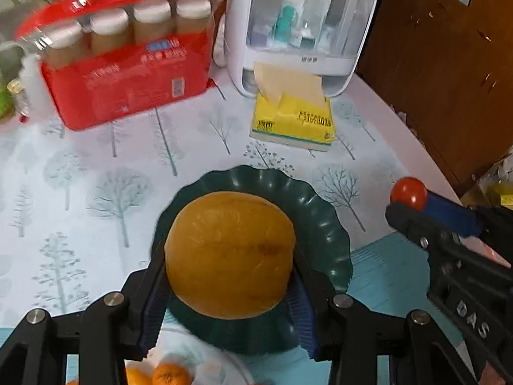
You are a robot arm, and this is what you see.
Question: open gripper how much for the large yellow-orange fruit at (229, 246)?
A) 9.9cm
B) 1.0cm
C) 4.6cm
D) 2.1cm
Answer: C) 4.6cm

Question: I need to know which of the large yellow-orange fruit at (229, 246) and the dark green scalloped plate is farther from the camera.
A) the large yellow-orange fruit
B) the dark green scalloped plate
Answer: B) the dark green scalloped plate

